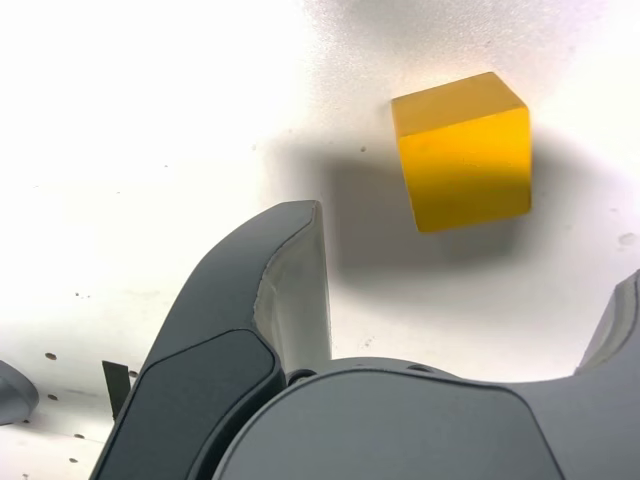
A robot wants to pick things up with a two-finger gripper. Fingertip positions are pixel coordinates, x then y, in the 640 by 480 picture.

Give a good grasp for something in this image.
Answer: [[374, 161], [537, 120]]

